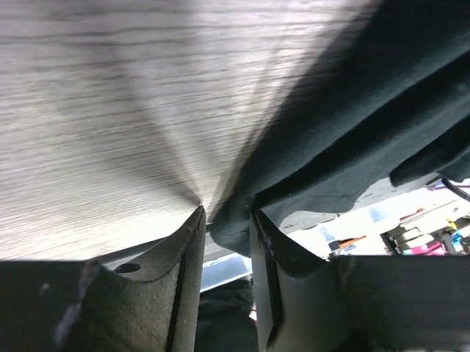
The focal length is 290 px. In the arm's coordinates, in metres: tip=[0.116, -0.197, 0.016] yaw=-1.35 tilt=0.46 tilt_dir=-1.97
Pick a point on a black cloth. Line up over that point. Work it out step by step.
Black cloth: pixel (385, 120)
Spot straight below the gripper: (229, 212)
Offset right in the image ~ 0.054 m
Offset up in the image ~ 0.065 m
Image right, in the arm's axes = (cos(yaw), sin(yaw)) = (cos(-1.35), sin(-1.35)) = (0.219, -0.976)
Image up, in the arm's axes = (-sin(yaw), cos(yaw)) = (0.976, 0.219)
Move = offset right * image right + offset up * image up = 0.054 * (0.219, -0.976) + 0.065 * (0.976, 0.219) = (0.075, -0.038) m
Target = tip + move = (0.116, -0.197) + (0.075, -0.038) = (0.191, -0.235) m
Length of the move = sqrt(0.075**2 + (-0.038)**2) = 0.084 m
Already lined up (within 0.02 m)? 0.084 >= 0.02, so no
